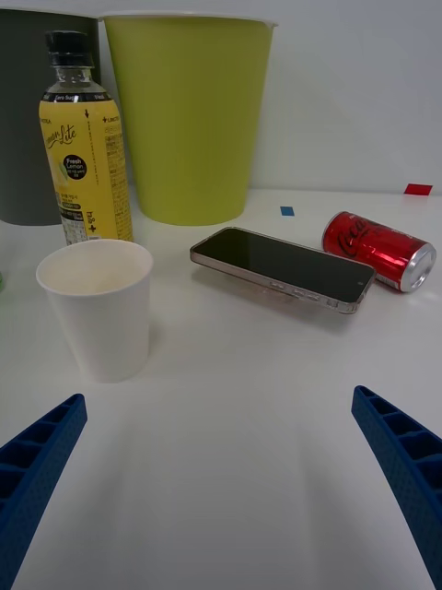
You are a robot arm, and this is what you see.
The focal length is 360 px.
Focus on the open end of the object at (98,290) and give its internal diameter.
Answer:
6.5 cm
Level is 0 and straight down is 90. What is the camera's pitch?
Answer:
34 deg
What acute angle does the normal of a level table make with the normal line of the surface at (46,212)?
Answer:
81 deg
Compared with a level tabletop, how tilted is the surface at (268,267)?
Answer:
1 deg
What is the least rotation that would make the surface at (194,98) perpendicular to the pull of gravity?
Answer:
82 deg
